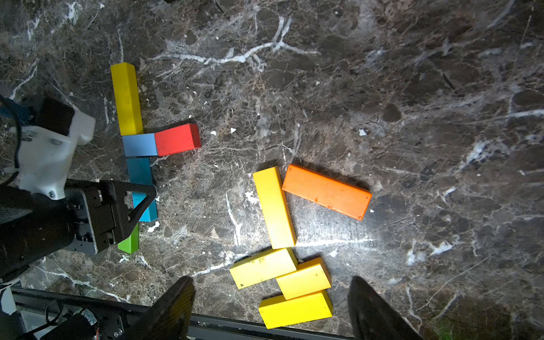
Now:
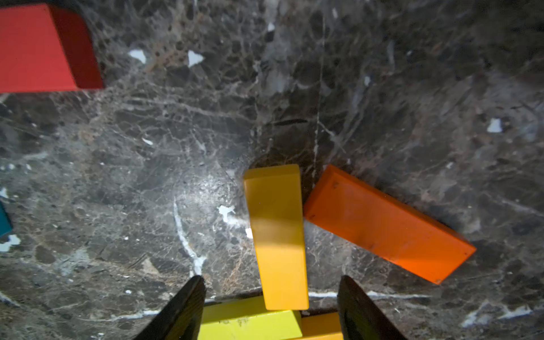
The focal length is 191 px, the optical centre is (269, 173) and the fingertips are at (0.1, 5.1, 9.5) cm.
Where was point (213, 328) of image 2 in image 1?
[246, 267]
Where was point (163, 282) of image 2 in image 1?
[221, 243]
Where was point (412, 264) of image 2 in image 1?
[342, 208]
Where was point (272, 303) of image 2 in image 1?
[276, 244]
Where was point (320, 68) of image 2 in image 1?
[279, 124]
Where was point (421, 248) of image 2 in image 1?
[342, 198]
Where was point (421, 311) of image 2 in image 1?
[374, 253]
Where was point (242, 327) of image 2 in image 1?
[261, 264]
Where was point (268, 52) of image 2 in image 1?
[258, 122]
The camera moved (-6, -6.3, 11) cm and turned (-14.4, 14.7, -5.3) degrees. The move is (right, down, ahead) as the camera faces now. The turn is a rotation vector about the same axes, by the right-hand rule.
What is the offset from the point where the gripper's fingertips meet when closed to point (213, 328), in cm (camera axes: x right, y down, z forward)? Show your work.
In image 1: (246, 267)
Lens distortion: small
Corrected for the turn = (246, 267) rotated by (14.4, -14.7, 5.3) degrees = (191, 212)
Shift in y = 212 − 328 = -116 px
Pixels from centre = 212 − 173 = 39 px
Depth = (focal length × move down − pixels from centre × move ahead) / shift = (191 × (-6.3) − 39 × 11) / (-116) = (-1203.3 − 429) / (-116) = -1632.3 / (-116) = 14.1 cm
Right of the camera ≈ -4.2 cm
Down from the camera ≈ 10.7 cm
Offset = (right, down, depth) − fingertips = (-4.2, 10.7, 14.1) − (0.1, 5.1, 9.5) = (-4.3, 5.6, 4.6) cm
Would closing now pinch that exact spot? no
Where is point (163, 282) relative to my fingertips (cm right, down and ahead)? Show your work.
In image 1: (221, 243)
Lens distortion: small
Corrected for the turn = (221, 243) rotated by (14.4, -14.7, 5.3) degrees = (164, 189)
Shift in y = 189 − 282 = -93 px
Pixels from centre = 189 − 173 = 16 px
Depth = (focal length × move down − pixels from centre × move ahead) / shift = (191 × (-6.3) − 16 × 11) / (-93) = (-1203.3 − 176) / (-93) = -1379.3 / (-93) = 14.8 cm
Right of the camera ≈ -8.2 cm
Down from the camera ≈ 7.9 cm
Offset = (right, down, depth) − fingertips = (-8.2, 7.9, 14.8) − (0.1, 5.1, 9.5) = (-8.3, 2.8, 5.3) cm
Would closing now pinch that exact spot? no
